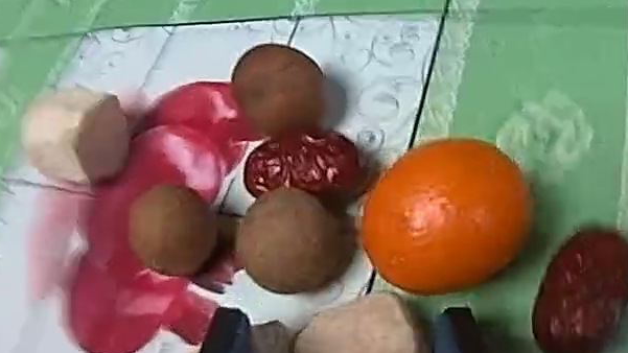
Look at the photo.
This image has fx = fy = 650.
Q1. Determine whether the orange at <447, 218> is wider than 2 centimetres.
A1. yes

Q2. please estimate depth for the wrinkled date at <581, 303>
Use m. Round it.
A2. It's about 0.11 metres away.

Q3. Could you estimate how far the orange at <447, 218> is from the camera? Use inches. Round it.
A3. Roughly 4 inches from the viewpoint.

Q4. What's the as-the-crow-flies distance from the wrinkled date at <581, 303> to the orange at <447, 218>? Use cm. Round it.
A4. Straight line: 3 centimetres.

